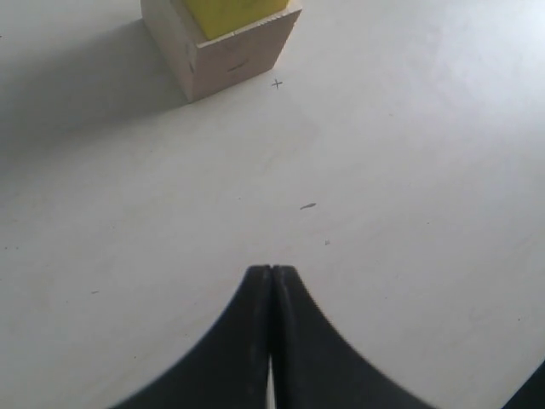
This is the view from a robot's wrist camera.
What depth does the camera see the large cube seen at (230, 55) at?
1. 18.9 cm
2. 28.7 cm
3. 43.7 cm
2

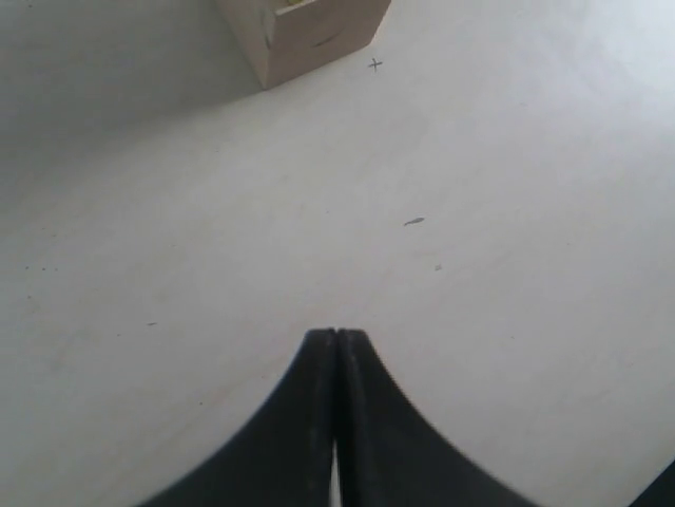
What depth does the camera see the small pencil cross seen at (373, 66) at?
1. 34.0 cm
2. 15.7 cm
1

